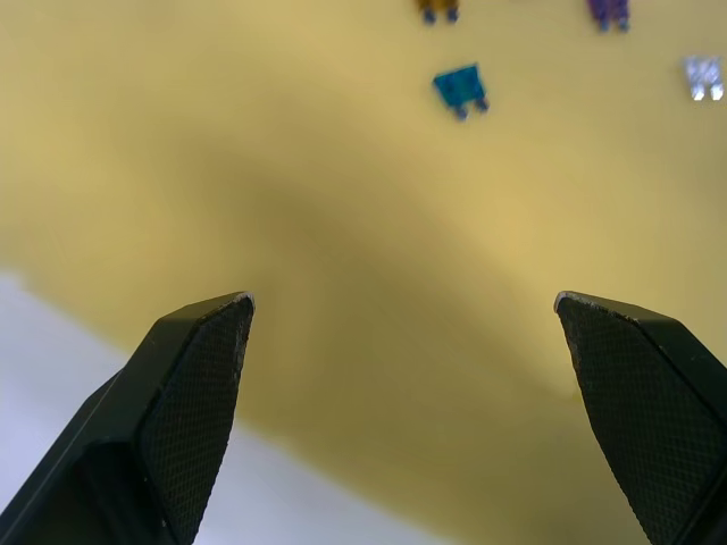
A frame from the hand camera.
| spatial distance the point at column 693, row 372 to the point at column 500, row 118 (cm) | 11.1 |
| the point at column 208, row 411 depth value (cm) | 7.5 |
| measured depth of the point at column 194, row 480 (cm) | 7.0 |
